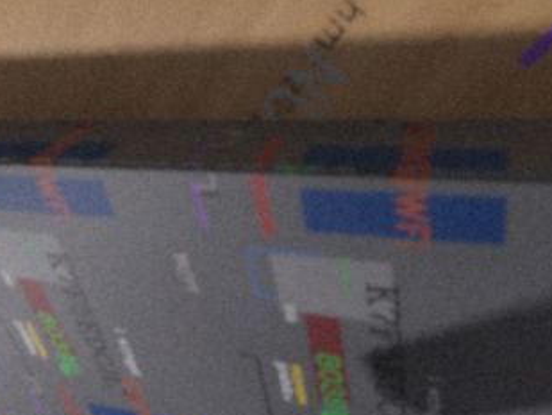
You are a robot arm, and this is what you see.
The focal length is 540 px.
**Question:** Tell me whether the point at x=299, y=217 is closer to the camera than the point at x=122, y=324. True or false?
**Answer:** true

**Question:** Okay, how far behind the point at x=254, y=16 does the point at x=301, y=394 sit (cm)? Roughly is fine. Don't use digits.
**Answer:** two centimetres

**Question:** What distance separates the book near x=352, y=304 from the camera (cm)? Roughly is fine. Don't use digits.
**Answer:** ten centimetres

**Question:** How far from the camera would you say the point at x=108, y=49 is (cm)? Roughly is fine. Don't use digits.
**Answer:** eleven centimetres

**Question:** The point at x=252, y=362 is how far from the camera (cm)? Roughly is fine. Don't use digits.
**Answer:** twelve centimetres

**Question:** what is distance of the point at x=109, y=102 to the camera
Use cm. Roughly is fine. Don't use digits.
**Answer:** twelve centimetres

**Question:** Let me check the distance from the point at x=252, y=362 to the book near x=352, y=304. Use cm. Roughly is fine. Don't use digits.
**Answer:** three centimetres

